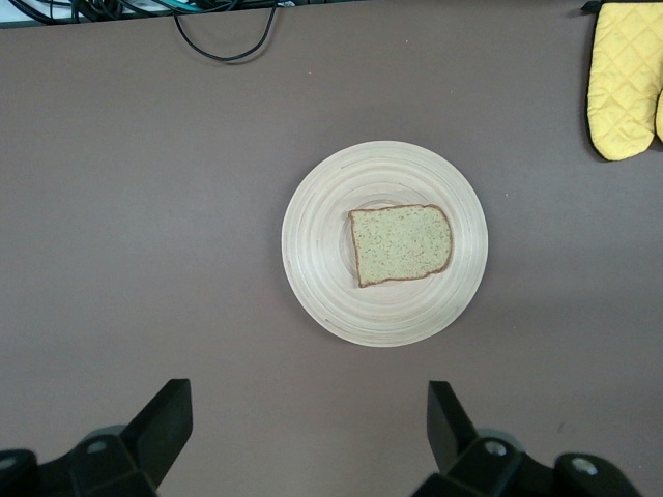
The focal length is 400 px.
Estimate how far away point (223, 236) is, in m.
0.631
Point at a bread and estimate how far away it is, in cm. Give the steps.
Pixel: (404, 242)
Opposite edges: (354, 249), (452, 234)
Size in the image = √((452 − 354)² + (249 − 234)²) = 99 px
Real size ≈ 14.5 cm
Distance = focal length × real size / size in the image = 400 × 14.5 / 99 = 58.6 cm
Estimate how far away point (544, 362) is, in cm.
62.7
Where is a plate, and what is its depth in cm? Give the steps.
Pixel: (374, 175)
Opposite edges: (282, 243), (487, 243)
Size in the image = 487 − 282 = 205 px
Real size ≈ 30.5 cm
Distance = focal length × real size / size in the image = 400 × 30.5 / 205 = 59.5 cm
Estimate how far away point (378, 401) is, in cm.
63.8
